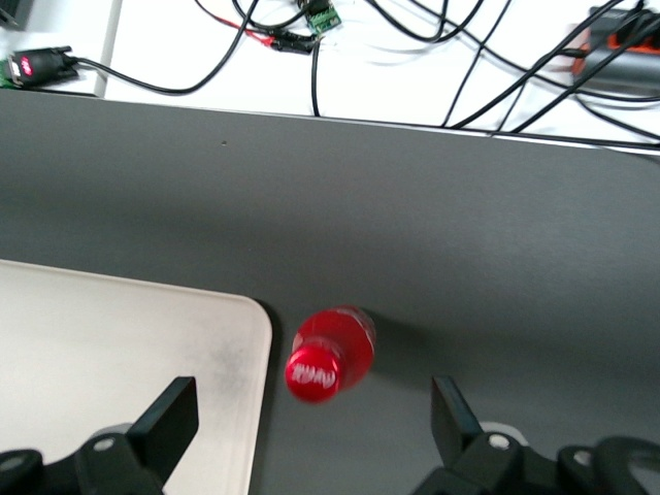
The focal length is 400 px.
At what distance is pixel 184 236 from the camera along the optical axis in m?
0.386

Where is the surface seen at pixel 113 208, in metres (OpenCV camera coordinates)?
(-0.221, -0.039, 0.396)

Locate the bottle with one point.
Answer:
(337,350)

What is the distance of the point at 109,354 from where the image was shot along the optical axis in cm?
37.8

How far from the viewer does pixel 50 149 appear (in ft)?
1.345

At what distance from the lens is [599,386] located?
0.339 m

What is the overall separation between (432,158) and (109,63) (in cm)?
36.1

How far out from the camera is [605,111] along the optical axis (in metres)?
0.368

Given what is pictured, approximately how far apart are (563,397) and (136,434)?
35.2 centimetres

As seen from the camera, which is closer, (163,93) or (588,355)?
(588,355)

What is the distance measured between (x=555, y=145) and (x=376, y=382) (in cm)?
27.1

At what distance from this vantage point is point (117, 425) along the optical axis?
370mm

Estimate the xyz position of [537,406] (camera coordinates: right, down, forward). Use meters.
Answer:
(0.176, 0.138, 0.341)

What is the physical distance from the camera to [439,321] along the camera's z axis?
14.00 inches

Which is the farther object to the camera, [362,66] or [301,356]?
[362,66]

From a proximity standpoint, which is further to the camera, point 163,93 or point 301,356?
point 163,93

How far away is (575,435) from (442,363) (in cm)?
12.6

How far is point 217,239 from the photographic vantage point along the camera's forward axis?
38.2 centimetres
